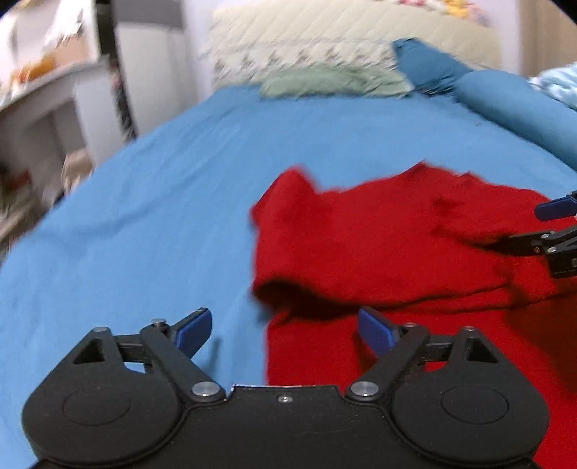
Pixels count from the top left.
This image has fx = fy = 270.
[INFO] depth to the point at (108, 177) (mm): 401
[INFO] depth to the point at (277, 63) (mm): 1195
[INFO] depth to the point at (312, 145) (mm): 457
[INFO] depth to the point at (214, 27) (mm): 1092
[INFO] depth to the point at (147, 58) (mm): 857
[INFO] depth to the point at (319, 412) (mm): 54
